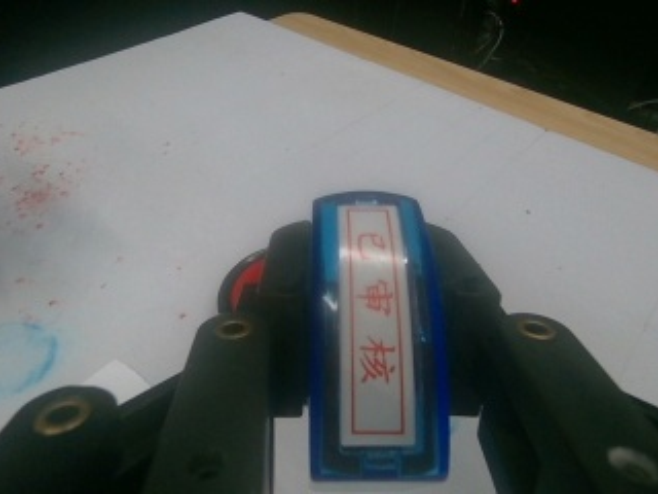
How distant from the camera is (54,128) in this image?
1.165 ft

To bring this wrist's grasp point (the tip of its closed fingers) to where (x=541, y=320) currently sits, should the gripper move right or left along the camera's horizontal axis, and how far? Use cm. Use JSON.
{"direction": "right", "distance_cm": 2.8}

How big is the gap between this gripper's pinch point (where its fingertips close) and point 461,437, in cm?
11.8

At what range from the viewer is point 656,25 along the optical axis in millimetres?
1326

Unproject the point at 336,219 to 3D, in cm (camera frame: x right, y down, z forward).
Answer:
(0.1, -0.6, 9.1)

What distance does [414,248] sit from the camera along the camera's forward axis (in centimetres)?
8.6

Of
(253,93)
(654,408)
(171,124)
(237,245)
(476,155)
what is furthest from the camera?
(253,93)

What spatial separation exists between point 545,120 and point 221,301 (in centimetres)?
34.5

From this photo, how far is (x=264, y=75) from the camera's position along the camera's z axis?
42.8cm

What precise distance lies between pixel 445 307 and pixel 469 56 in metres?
1.95

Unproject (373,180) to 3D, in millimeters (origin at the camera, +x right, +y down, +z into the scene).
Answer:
(31, -47, 316)

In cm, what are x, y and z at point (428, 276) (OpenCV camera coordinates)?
(1.8, 0.5, 8.2)

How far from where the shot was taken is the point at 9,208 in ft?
0.94

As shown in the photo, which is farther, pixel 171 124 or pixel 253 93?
pixel 253 93

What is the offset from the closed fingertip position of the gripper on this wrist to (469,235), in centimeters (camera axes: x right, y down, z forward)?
(8.0, -1.3, 16.4)

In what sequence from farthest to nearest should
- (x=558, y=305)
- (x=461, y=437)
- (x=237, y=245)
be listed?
1. (x=237, y=245)
2. (x=558, y=305)
3. (x=461, y=437)

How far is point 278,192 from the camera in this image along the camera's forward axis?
0.30 m

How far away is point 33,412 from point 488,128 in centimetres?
37.1

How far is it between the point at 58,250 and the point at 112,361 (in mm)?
93

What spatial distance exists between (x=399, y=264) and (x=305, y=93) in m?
0.35

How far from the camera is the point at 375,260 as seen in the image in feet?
0.28

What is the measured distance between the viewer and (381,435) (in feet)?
0.24

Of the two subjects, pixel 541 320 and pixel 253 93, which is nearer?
pixel 541 320

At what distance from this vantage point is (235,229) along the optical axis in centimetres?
27.7

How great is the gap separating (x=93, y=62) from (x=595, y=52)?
5.342 feet

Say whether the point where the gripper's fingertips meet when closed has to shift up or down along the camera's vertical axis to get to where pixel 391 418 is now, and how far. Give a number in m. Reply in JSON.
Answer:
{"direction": "down", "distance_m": 0.022}

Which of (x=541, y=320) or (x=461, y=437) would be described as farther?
(x=461, y=437)
